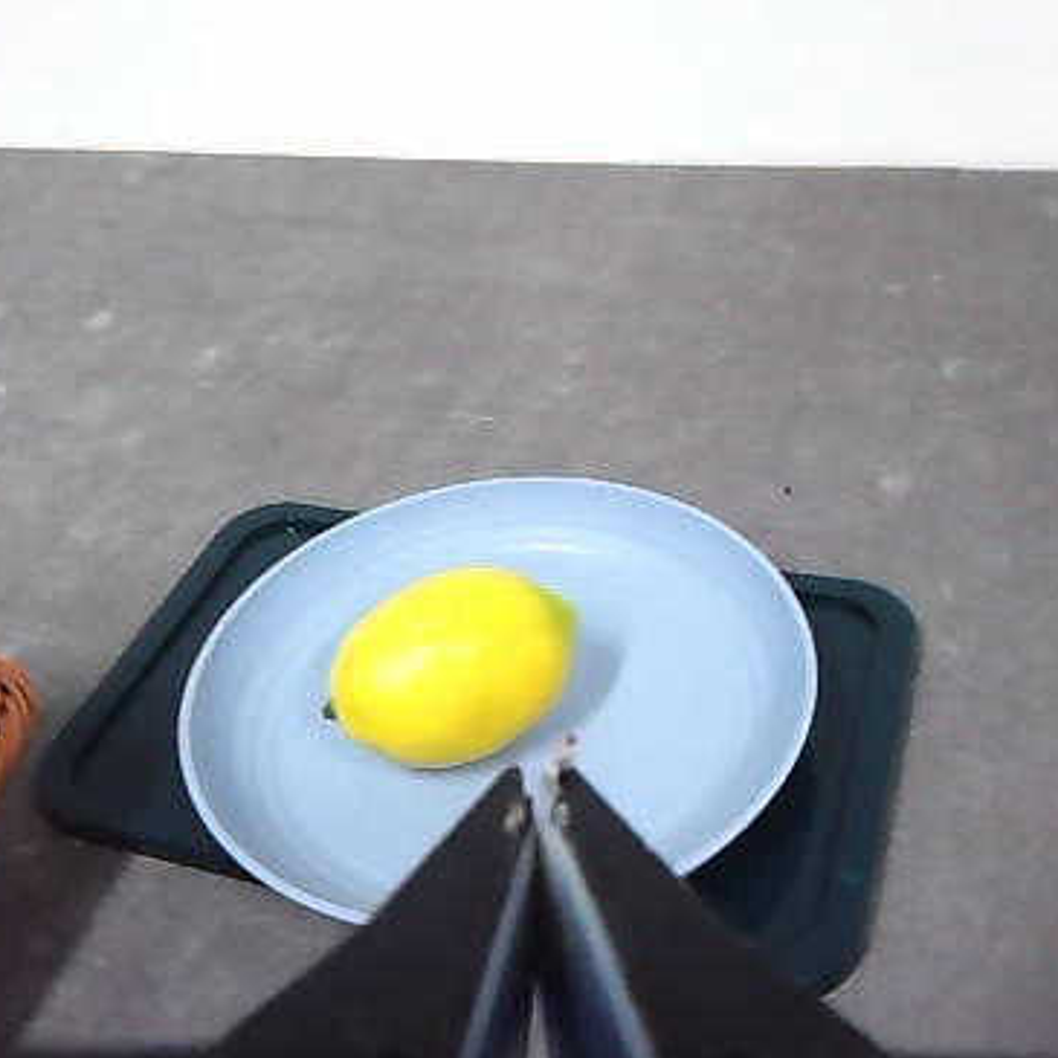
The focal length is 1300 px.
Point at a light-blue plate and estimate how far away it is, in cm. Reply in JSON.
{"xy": [705, 653], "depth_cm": 43.3}
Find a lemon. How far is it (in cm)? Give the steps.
Position in the image: (450, 665)
Edges: (371, 747), (535, 583)
Size in pixels = √((535 - 371)² + (747 - 583)²) = 232 px
True size ≈ 7.0 cm
Distance from the camera = focal length · true size / size in pixels = 1300 · 7.0 / 232 = 39.2 cm
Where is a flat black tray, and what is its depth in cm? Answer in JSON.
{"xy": [847, 813], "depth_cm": 38.8}
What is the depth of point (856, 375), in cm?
57.6
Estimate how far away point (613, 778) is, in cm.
40.4
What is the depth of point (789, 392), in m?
0.572
